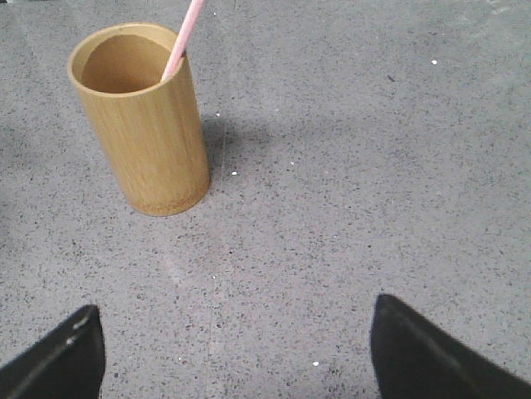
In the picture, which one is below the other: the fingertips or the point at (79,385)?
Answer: the point at (79,385)
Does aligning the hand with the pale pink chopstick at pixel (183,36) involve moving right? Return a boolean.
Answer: false
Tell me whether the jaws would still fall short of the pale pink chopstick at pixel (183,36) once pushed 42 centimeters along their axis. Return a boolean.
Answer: false
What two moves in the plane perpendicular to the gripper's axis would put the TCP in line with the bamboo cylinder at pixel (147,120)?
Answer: left 6.1 centimeters and up 2.1 centimeters
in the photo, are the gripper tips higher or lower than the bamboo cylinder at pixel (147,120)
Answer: lower
